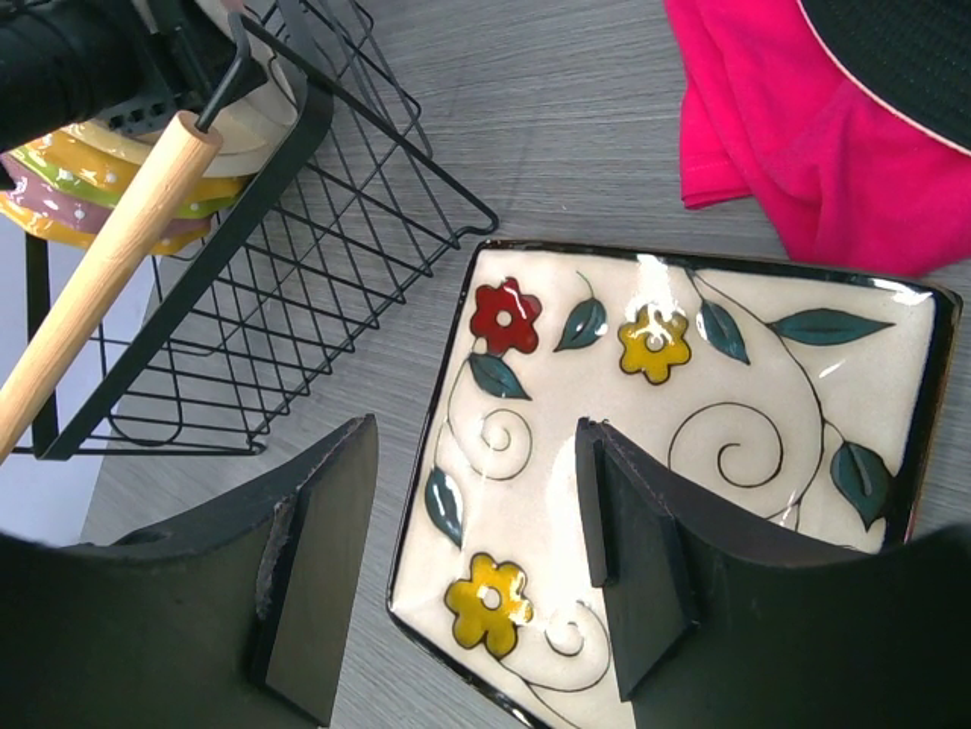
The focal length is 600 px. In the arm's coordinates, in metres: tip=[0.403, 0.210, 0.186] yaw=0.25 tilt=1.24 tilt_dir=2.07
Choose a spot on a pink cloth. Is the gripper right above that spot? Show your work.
Pink cloth: pixel (857, 190)
Where the gripper would land: (691, 484)
Offset right in the image ≈ 0.087 m
Offset up in the image ≈ 0.107 m
Image right, in the arm's axes = (cos(yaw), sin(yaw)) = (cos(0.25), sin(0.25)) = (0.969, 0.247)
Image up, in the arm's axes = (-sin(yaw), cos(yaw)) = (-0.247, 0.969)
Move = offset right × image right + offset up × image up = 0.087 × (0.969, 0.247) + 0.107 × (-0.247, 0.969) = (0.058, 0.125) m
New position = tip + move = (0.403, 0.210) + (0.058, 0.125) = (0.461, 0.335) m
Distance to move = √(0.058² + 0.125²) = 0.138 m
Lined up (within 0.02 m)? 0.138 ≥ 0.02, so no
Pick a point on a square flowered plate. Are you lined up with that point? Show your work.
Square flowered plate: pixel (783, 383)
Where the gripper would land: (691, 484)
Offset right in the image ≈ 0.053 m
Offset up in the image ≈ 0.032 m
Image right, in the arm's axes = (cos(yaw), sin(yaw)) = (cos(0.25), sin(0.25)) = (0.969, 0.247)
Image up, in the arm's axes = (-sin(yaw), cos(yaw)) = (-0.247, 0.969)
Move = offset right × image right + offset up × image up = 0.053 × (0.969, 0.247) + 0.032 × (-0.247, 0.969) = (0.043, 0.044) m
New position = tip + move = (0.403, 0.210) + (0.043, 0.044) = (0.446, 0.254) m
Distance to move = √(0.043² + 0.044²) = 0.062 m
Lined up (within 0.02 m)? 0.062 ≥ 0.02, so no
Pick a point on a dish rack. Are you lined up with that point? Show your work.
Dish rack: pixel (349, 216)
Where the gripper would land: (691, 484)
Offset right in the image ≈ -0.244 m
Offset up in the image ≈ 0.217 m
Image right, in the arm's axes = (cos(yaw), sin(yaw)) = (cos(0.25), sin(0.25)) = (0.969, 0.247)
Image up, in the arm's axes = (-sin(yaw), cos(yaw)) = (-0.247, 0.969)
Move = offset right × image right + offset up × image up = -0.244 × (0.969, 0.247) + 0.217 × (-0.247, 0.969) = (-0.290, 0.150) m
New position = tip + move = (0.403, 0.210) + (-0.290, 0.150) = (0.113, 0.360) m
Distance to move = √((-0.290)² + 0.150²) = 0.326 m
Lined up (within 0.02 m)? 0.326 ≥ 0.02, so no
